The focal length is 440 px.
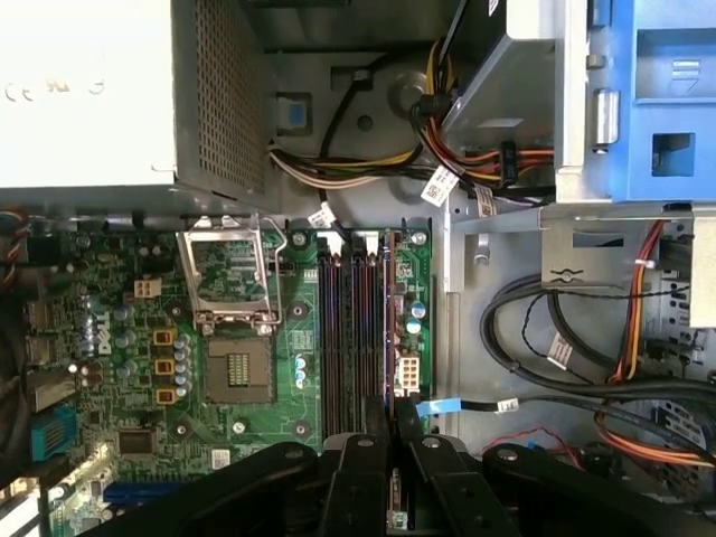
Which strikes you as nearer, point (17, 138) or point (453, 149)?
point (17, 138)

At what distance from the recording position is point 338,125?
27.0 centimetres

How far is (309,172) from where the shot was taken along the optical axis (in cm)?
25.8

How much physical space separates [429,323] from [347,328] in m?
0.050

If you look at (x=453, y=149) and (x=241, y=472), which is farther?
(x=453, y=149)

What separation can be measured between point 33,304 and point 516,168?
293 millimetres

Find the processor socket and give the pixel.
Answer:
(237, 369)

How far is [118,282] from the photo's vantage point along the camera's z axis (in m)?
0.269

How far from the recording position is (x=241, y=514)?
0.090 meters

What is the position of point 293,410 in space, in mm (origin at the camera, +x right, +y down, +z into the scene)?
(-40, 84, 273)

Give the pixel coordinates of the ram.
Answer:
[391, 336]

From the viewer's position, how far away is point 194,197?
0.518 feet

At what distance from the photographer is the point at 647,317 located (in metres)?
0.284

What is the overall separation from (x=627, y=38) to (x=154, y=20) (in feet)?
0.411

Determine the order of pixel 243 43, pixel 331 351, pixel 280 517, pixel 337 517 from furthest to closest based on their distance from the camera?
pixel 331 351 > pixel 243 43 > pixel 280 517 > pixel 337 517

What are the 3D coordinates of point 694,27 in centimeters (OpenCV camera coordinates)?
(8.2, -6.1, 10.8)

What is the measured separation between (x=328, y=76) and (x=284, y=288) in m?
0.131

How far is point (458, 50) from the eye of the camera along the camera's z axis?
187 millimetres

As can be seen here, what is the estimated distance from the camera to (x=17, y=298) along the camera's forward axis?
0.711 feet
